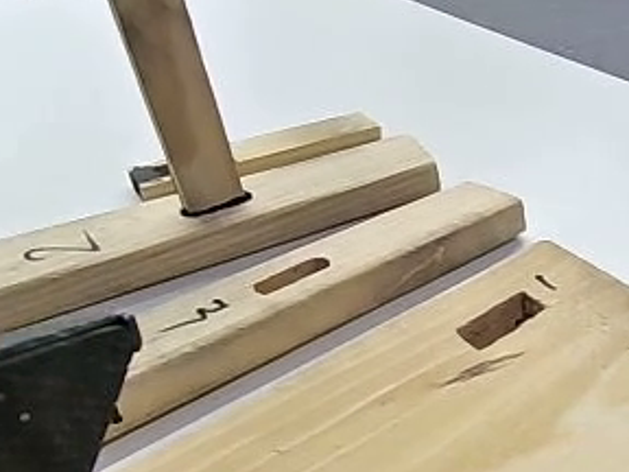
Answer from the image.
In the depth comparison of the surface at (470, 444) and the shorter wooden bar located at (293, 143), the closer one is the surface at (470, 444).
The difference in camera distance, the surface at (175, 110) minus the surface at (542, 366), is 0.083 m.
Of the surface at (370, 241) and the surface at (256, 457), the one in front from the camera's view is the surface at (256, 457).
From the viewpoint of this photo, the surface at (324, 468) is 0.177 m away.
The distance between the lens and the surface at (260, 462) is 0.182 m.
